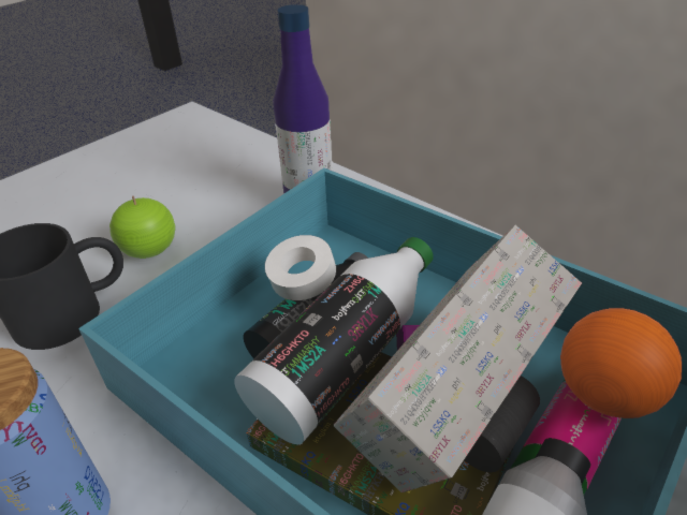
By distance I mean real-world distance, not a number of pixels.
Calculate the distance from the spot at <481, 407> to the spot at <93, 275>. 447 mm
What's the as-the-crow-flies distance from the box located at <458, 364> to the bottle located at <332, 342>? 96 mm
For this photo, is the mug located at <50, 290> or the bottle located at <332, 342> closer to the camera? the bottle
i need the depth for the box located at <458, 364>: 355 mm
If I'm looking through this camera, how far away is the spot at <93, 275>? 612 mm
